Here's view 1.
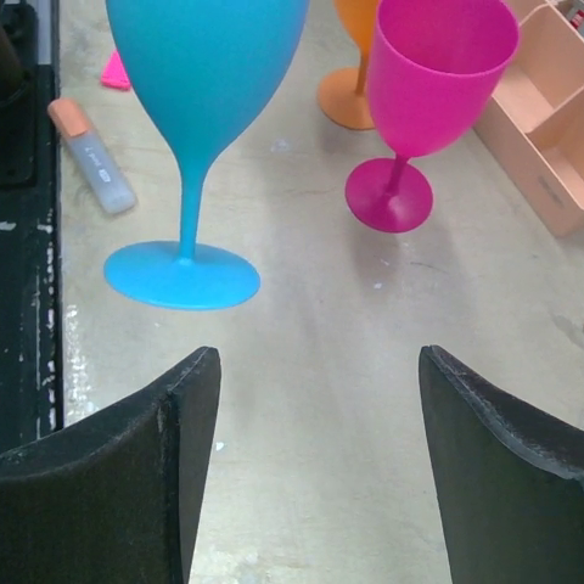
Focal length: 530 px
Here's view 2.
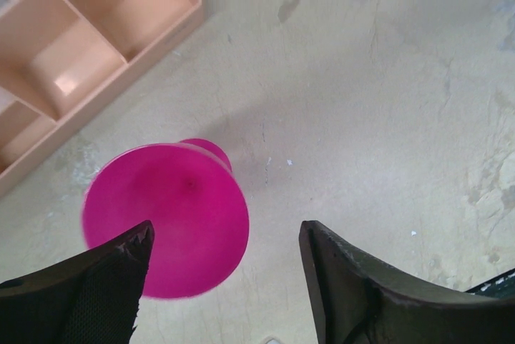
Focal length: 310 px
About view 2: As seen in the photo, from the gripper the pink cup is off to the left.
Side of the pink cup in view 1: right.
